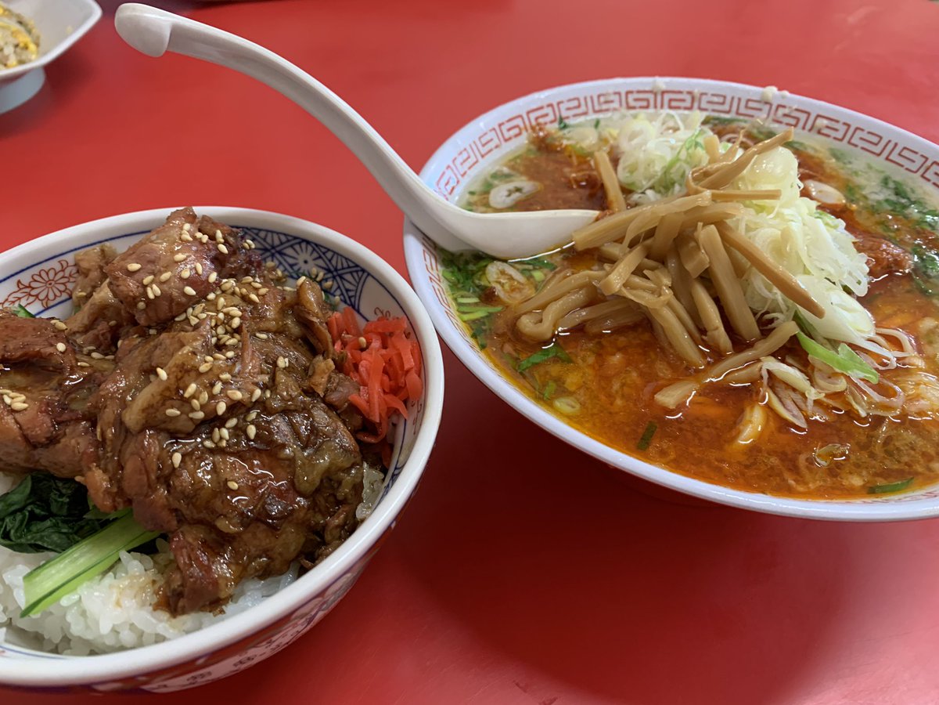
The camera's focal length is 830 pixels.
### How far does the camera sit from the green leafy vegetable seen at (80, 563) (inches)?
9.7 in

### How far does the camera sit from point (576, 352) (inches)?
13.0 in

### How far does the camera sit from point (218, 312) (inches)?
10.5 in

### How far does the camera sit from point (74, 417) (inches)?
9.9 in

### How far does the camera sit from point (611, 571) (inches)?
11.7 in

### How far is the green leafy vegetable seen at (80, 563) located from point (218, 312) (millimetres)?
85 mm

